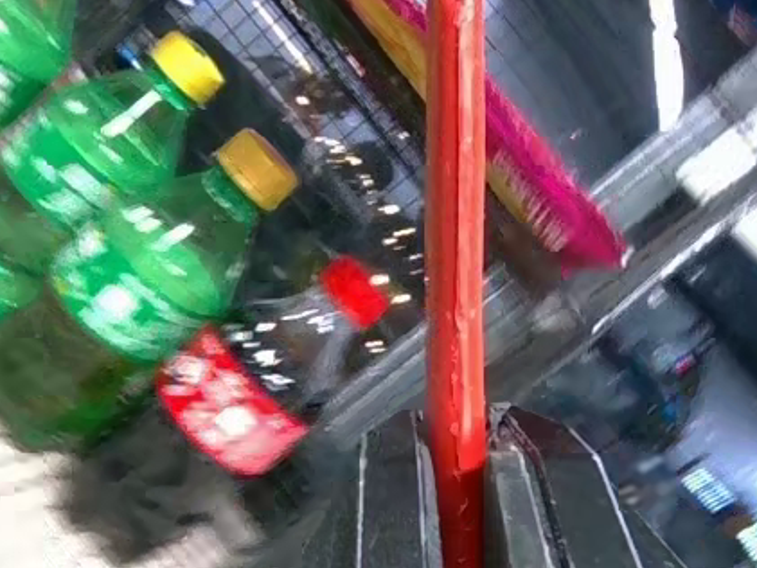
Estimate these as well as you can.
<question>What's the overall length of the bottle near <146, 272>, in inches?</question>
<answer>~5.8 inches.</answer>
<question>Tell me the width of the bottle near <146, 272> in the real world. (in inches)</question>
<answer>~2.1 inches.</answer>
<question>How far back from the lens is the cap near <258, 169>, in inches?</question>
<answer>~10.5 inches.</answer>
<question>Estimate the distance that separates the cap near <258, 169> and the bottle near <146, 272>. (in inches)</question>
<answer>~2.2 inches.</answer>
